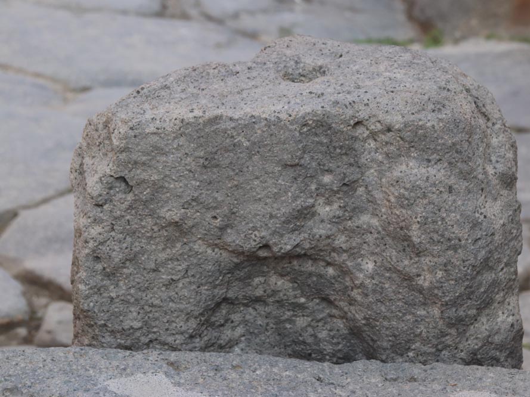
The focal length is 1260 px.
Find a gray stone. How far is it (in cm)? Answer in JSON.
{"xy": [301, 211], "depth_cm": 113.3}
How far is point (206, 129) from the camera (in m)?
1.117
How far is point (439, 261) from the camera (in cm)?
112.8
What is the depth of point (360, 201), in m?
1.137
